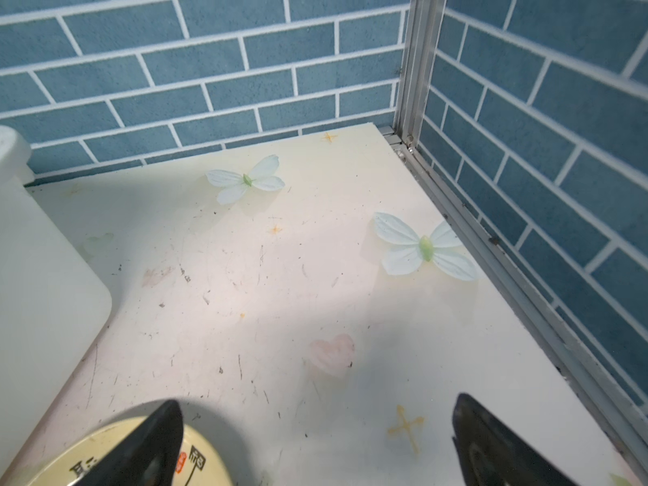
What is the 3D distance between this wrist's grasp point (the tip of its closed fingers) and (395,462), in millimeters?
118

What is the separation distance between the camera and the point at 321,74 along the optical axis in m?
0.41

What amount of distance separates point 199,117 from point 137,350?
1.038 feet

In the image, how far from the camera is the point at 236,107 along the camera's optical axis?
1.336 ft

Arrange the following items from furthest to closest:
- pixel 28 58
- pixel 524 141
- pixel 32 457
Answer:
pixel 28 58 > pixel 524 141 > pixel 32 457

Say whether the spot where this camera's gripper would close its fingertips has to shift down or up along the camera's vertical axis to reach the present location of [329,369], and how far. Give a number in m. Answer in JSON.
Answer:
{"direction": "down", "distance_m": 0.037}

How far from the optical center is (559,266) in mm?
273

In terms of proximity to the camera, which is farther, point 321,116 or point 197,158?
point 321,116

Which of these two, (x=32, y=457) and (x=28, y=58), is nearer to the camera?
(x=32, y=457)

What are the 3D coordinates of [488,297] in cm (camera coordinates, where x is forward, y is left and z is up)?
(24.5, -14.3, -4.5)

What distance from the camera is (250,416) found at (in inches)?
7.35

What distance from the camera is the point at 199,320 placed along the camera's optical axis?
0.774ft

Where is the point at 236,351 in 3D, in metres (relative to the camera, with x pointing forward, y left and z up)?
(0.217, 0.072, -0.083)

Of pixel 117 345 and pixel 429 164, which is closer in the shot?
pixel 117 345

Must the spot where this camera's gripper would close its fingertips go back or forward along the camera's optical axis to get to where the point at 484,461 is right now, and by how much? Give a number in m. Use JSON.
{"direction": "back", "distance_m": 0.017}

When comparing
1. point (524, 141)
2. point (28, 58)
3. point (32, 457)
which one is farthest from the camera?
point (28, 58)

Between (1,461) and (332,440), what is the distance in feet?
0.69

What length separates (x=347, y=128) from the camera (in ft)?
1.48

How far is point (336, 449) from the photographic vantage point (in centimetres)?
17.4

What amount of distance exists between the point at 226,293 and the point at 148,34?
1.019 ft

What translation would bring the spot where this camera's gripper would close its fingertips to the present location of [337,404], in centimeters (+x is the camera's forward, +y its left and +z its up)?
(9.9, -1.4, -5.3)

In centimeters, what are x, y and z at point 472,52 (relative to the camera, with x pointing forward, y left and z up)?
(33.2, -17.0, 20.5)

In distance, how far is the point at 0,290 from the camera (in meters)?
0.15

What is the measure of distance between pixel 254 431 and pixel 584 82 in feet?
1.15

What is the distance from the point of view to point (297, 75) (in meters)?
0.40

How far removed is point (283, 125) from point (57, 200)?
33.4 cm

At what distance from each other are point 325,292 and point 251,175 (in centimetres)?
20.7
